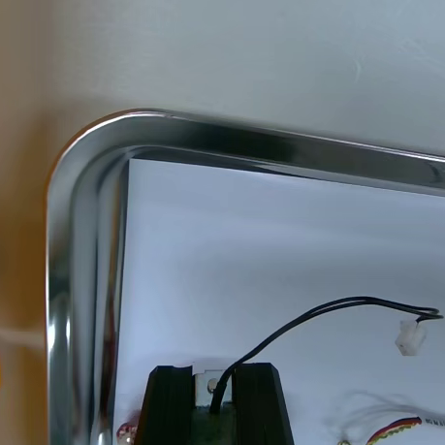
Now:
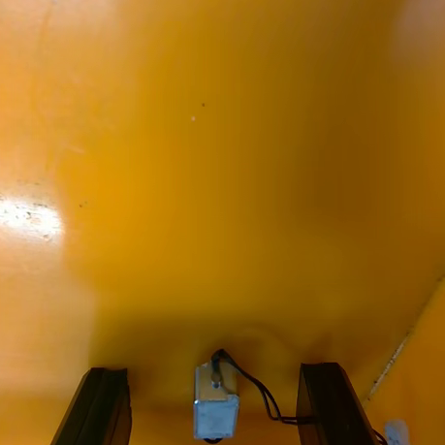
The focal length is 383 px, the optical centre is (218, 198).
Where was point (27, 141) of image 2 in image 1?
out of view
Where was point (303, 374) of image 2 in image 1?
on the gripper
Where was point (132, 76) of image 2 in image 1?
out of view
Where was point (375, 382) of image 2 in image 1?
out of view
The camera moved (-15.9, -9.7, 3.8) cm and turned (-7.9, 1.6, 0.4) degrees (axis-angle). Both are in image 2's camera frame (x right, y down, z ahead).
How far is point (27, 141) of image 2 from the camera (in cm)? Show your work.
Match in image 1: out of view, so can't triangulate
Estimated depth ~ 6.5 cm
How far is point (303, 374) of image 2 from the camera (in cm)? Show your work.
Match in image 1: it moves with the camera, so can't triangulate
Estimated depth ~ 9.5 cm
